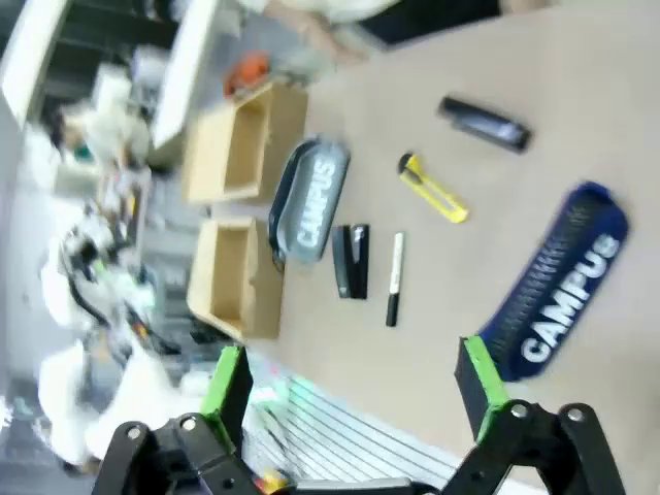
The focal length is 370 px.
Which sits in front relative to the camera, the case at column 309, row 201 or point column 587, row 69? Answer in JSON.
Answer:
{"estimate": "point column 587, row 69"}
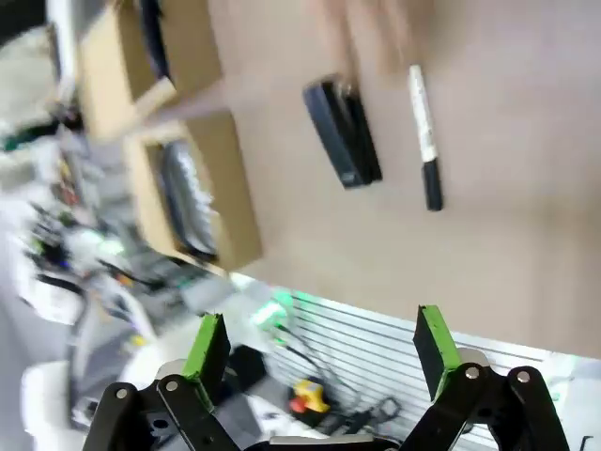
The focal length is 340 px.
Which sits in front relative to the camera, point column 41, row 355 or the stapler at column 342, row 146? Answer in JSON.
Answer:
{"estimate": "stapler at column 342, row 146"}
